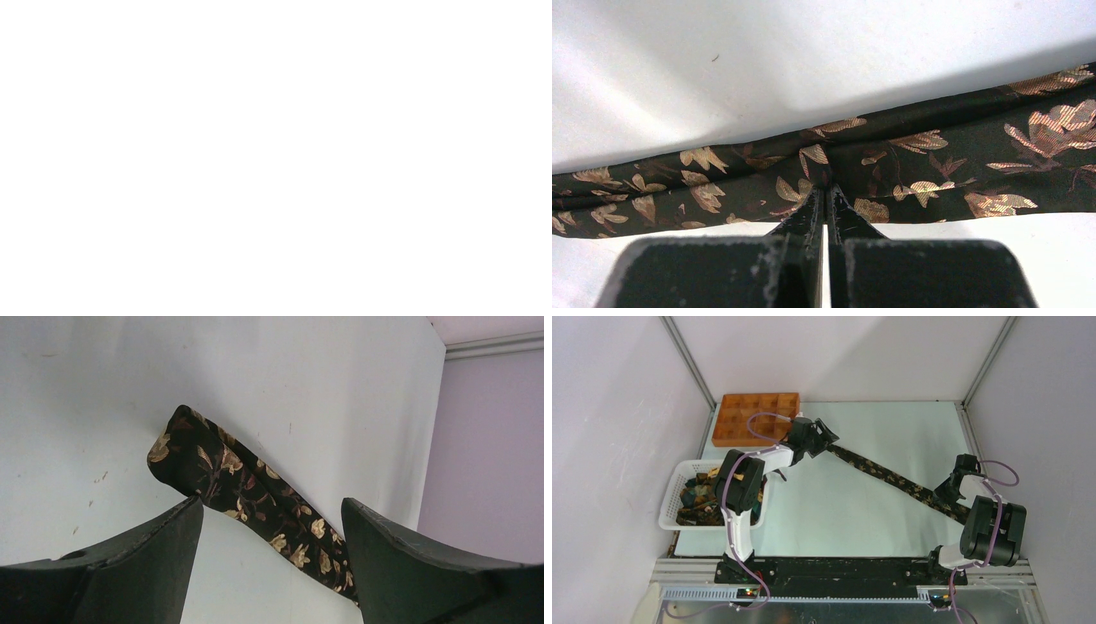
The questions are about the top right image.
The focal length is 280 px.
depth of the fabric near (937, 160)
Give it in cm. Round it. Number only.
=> 11
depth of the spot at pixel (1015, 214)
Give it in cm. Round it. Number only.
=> 13
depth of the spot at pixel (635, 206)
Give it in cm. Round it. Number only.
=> 19
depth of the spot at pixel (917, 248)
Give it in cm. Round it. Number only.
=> 3
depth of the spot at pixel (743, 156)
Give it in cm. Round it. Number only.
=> 15
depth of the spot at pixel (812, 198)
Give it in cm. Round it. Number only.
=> 12
